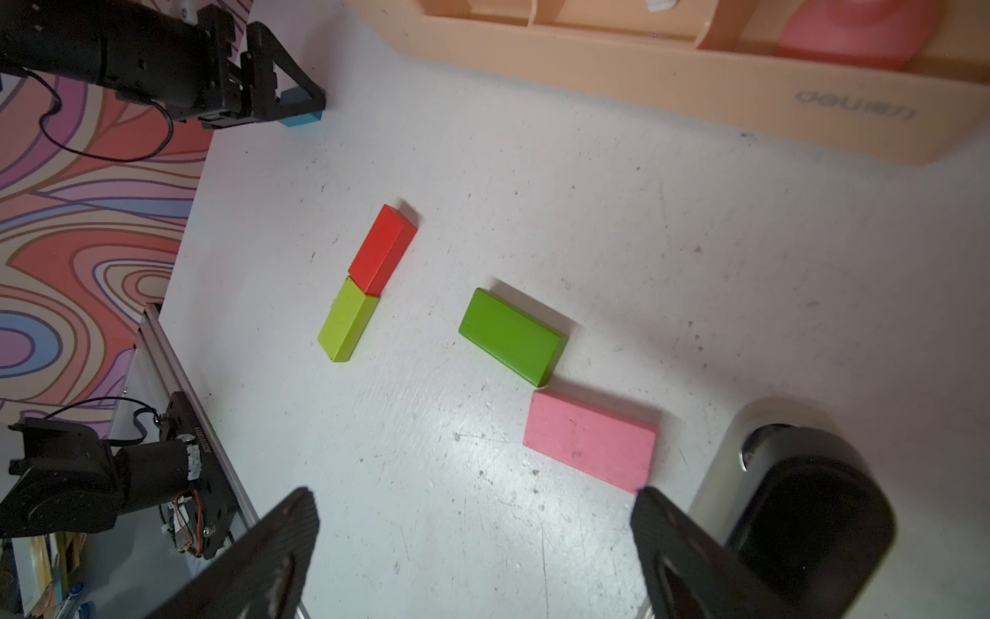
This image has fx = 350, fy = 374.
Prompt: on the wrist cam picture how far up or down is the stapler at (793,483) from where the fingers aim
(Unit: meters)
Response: up 0.004

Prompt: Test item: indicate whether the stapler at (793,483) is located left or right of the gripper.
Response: right

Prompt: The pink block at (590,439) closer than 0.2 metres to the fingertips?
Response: Yes.

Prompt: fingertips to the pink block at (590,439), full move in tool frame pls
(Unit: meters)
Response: right 0.053, down 0.041 and forward 0.063

